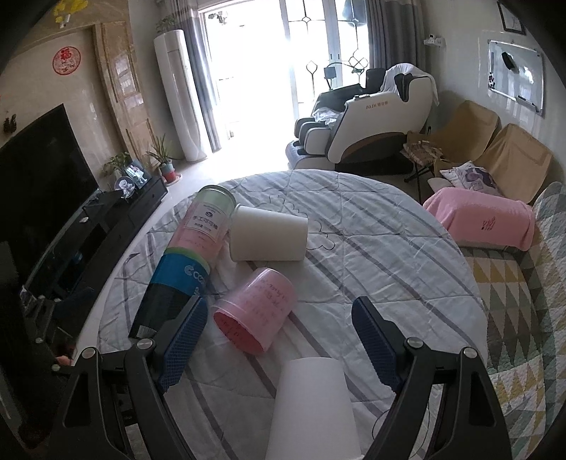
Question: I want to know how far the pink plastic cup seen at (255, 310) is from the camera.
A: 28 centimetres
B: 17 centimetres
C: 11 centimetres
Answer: B

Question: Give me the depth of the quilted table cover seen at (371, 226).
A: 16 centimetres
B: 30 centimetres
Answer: B

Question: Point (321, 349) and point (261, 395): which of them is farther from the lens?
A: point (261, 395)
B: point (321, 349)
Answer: B

